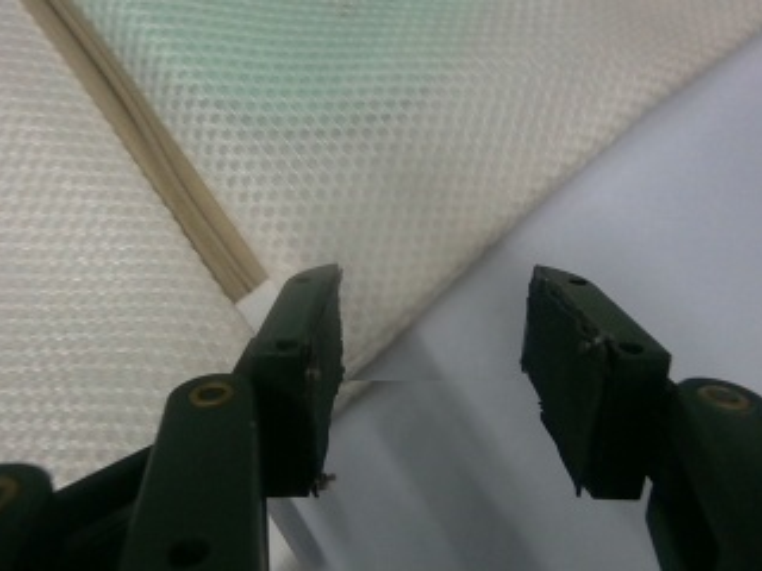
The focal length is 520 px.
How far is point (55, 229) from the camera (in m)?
0.148
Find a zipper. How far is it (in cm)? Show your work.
Position in the image: (165, 179)
Opposite edges: (130, 153), (165, 128)
Span in the image = sqrt((165 - 130)**2 + (153 - 128)**2) = 43 px
Real span ~ 1.3 cm
Distance = focal length * real span / span in the image = 520 * 1.3 / 43 = 15.7 cm
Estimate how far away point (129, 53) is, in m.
0.158
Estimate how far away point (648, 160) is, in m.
0.171
